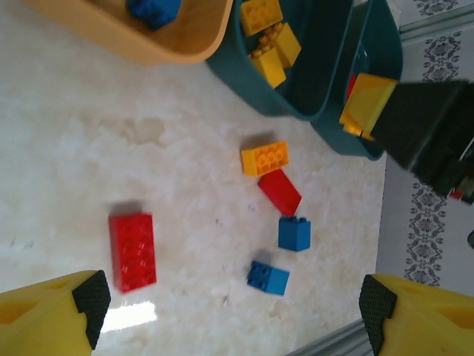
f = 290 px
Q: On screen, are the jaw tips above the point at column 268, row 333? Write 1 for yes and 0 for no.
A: 1.
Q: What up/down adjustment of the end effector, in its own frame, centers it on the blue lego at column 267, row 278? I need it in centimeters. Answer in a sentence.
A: The up/down move of the end effector in its own frame that lines it up with the blue lego at column 267, row 278 is 18.6 cm down.
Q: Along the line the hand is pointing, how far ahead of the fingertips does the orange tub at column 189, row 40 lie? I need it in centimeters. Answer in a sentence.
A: To be level with the orange tub at column 189, row 40, the gripper must still advance 21.3 cm.
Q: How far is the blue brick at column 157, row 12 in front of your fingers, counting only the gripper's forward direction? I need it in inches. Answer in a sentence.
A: Moving straight along its axis, the tool tip reaches the level of the blue brick at column 157, row 12 after 8.0 in.
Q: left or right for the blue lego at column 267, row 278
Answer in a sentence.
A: Measured against the claw, the blue lego at column 267, row 278 lies right.
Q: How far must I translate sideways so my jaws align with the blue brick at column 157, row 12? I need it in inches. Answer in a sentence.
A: Centering the tool tip on the blue brick at column 157, row 12 calls for a sideways translation of 2.5 in left.
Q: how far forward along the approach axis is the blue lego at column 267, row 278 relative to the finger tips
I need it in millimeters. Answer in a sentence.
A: The approach depth from the fingertips to the blue lego at column 267, row 278 is about 192 mm.
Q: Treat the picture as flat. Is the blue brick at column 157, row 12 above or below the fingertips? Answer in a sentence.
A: The blue brick at column 157, row 12 appears above the fingertips in the picture.
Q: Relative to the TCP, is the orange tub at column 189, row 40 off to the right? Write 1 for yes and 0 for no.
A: 0
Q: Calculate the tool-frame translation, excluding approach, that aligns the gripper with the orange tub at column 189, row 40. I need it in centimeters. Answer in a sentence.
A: The sideways and vertical offset from the gripper's axis to the orange tub at column 189, row 40 is 3.9 cm left and 7.1 cm up.
